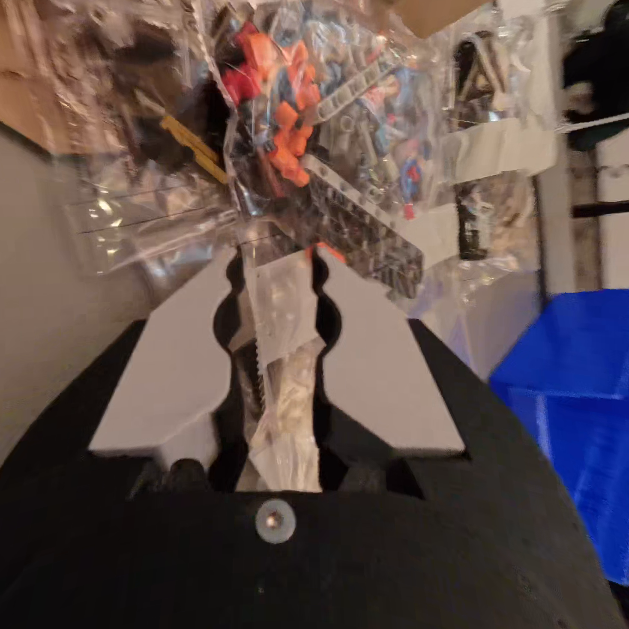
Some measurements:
Looking at this photo, would you say the surface at x=570, y=314 is nearer to the camera than the surface at x=135, y=543? no
Is the gap between the camera and the surface at x=150, y=174 smaller than 5.7 cm? no
Estimate the distance between the camera and the surface at x=462, y=578. (in cm) 5.0
How far into the scene is the surface at x=13, y=434, counting from the camera (cm)? 11.5
